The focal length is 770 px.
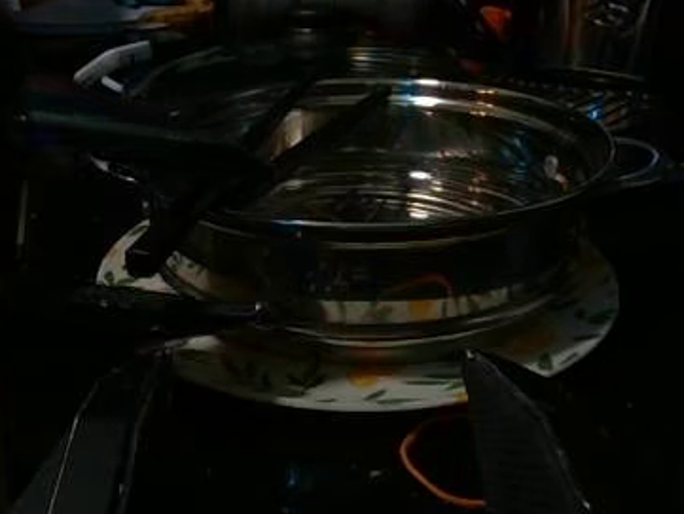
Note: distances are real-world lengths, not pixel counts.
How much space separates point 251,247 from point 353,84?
5.73 inches

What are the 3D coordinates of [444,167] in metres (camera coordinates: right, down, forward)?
(0.040, -0.036, 0.315)

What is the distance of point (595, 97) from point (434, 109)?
12.5cm

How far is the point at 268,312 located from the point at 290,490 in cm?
5.6

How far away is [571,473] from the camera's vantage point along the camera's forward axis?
0.267ft

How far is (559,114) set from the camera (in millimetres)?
302

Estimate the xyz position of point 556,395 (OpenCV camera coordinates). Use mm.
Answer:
(26, 17, 97)

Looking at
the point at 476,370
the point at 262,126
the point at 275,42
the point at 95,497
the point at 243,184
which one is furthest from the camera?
the point at 275,42

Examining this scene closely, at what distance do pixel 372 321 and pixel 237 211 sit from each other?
0.052 m

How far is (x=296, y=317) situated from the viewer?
0.756 ft

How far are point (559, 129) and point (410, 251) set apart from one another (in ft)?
0.359

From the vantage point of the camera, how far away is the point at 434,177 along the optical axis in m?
0.313

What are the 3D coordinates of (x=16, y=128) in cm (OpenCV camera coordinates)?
(-7.6, -3.0, 17.2)

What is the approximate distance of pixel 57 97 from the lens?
0.182 meters

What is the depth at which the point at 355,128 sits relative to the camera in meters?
0.331

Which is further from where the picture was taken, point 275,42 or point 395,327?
point 275,42

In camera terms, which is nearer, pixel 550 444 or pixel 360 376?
pixel 550 444

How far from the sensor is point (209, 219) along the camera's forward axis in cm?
22.5

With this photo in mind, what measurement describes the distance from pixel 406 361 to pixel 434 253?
35 mm

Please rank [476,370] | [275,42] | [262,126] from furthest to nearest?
1. [275,42]
2. [262,126]
3. [476,370]

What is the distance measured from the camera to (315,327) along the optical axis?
23.0 cm

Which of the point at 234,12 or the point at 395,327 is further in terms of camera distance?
the point at 234,12

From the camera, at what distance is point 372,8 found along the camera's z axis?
572 mm
